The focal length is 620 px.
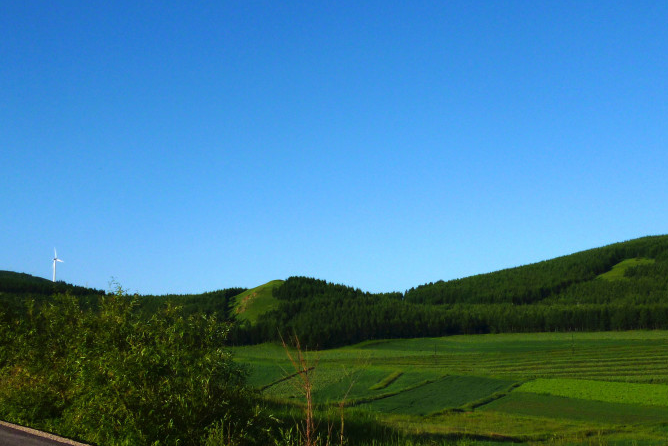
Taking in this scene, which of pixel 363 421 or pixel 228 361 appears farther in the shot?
pixel 363 421

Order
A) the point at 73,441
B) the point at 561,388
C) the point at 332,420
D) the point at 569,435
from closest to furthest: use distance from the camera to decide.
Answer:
the point at 73,441 → the point at 332,420 → the point at 569,435 → the point at 561,388

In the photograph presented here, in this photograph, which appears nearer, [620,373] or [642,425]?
[642,425]

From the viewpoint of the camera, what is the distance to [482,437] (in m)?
32.5

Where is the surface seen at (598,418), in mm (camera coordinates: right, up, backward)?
(17270, -12914, -42451)

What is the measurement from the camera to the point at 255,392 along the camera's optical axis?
13.5 metres

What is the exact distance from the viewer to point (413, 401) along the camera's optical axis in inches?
1975

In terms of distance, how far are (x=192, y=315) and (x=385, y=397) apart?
41798mm

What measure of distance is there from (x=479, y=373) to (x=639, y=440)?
37.2m

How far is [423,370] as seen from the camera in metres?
71.7

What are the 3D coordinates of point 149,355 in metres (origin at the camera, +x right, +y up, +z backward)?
(-3.54, -2.54, -11.59)

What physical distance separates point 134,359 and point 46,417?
3.66 metres

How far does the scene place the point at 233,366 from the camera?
12.5m

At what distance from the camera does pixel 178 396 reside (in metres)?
11.0

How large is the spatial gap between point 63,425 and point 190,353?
10.5 feet

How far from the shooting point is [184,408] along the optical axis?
10982 millimetres

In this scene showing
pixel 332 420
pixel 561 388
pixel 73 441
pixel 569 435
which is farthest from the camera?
pixel 561 388

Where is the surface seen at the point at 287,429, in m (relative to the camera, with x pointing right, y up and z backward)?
(-0.96, -4.18, -12.46)

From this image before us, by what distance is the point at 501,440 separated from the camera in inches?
1260

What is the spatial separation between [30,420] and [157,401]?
426 centimetres

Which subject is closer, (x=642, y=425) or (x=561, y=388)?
(x=642, y=425)

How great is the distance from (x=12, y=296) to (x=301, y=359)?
52.4ft

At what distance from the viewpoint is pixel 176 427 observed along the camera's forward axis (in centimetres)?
1084
